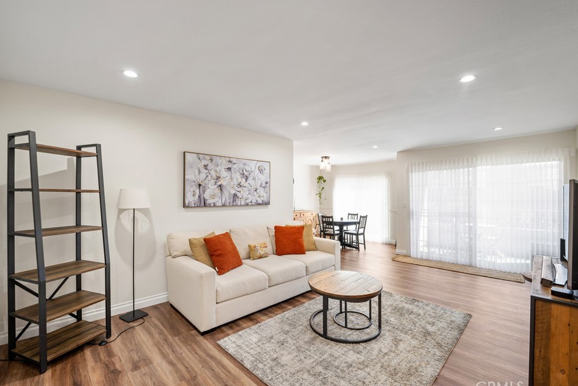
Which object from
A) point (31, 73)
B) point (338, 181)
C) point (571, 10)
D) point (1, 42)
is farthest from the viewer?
point (338, 181)

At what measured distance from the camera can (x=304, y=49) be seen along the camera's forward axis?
1.92m

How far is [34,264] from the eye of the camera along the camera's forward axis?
2554 millimetres

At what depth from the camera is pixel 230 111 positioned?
11.1 ft

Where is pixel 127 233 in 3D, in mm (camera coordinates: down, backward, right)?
(488, -3131, -1941)

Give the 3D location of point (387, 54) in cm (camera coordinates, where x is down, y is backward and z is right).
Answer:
(-105, -200, 75)

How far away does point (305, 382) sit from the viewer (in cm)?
197

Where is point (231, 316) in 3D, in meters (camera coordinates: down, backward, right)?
(1.33, -2.83, -0.63)

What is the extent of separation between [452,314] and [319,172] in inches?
259

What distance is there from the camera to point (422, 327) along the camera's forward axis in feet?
9.12

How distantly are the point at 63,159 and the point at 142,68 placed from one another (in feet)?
4.62

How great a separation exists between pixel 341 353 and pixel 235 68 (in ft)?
8.68

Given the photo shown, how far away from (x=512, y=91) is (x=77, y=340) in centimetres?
475

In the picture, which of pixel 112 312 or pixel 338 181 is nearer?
pixel 112 312

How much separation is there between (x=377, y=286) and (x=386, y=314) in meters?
0.69

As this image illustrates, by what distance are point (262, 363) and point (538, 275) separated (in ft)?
8.08

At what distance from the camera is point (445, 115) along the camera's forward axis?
11.5ft

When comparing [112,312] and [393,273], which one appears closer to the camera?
[112,312]

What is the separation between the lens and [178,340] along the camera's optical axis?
251 centimetres

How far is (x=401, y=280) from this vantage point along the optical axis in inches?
171

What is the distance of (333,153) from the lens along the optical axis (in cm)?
655

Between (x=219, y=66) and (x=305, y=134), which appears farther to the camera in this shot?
(x=305, y=134)

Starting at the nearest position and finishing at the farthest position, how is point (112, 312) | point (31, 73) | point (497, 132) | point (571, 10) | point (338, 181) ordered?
point (571, 10), point (31, 73), point (112, 312), point (497, 132), point (338, 181)
